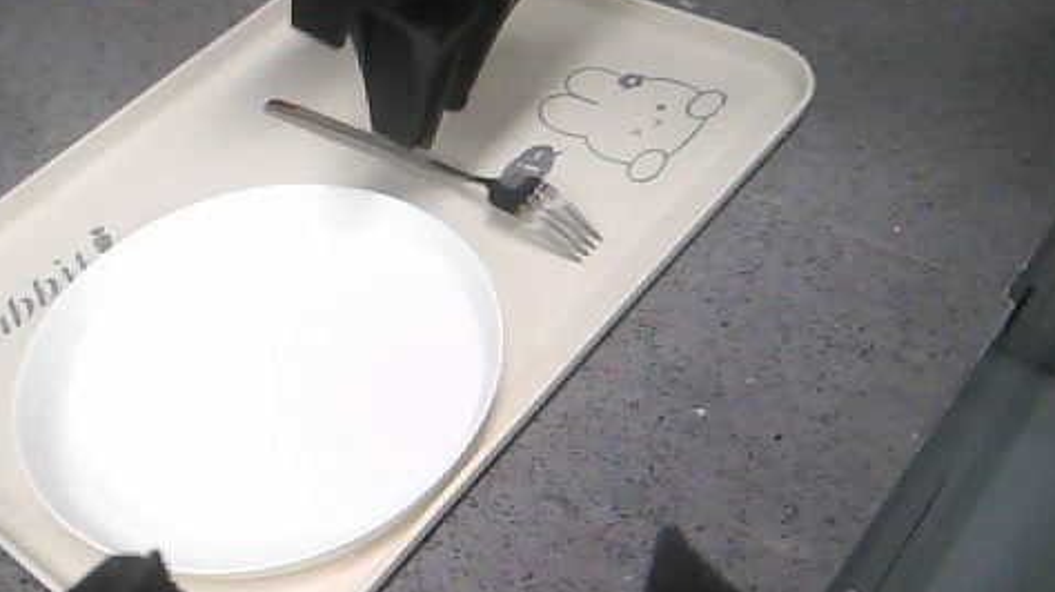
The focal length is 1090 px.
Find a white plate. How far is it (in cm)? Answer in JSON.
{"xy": [270, 368], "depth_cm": 42.0}
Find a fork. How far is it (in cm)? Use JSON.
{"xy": [528, 199], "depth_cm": 45.4}
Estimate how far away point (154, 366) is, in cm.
42.8
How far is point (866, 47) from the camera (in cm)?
49.5
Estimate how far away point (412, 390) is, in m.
0.403
